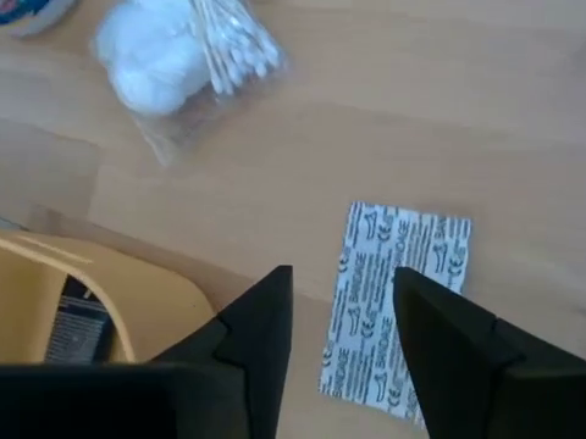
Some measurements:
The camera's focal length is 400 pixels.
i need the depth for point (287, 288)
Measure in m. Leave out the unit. 0.091
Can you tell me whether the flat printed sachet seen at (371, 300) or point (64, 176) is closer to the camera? flat printed sachet seen at (371, 300)
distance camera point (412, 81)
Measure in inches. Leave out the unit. 7.0
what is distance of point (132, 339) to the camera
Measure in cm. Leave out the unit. 13.3
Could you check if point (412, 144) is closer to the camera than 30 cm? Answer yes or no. Yes.
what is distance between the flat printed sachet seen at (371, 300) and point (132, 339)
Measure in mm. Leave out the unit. 100
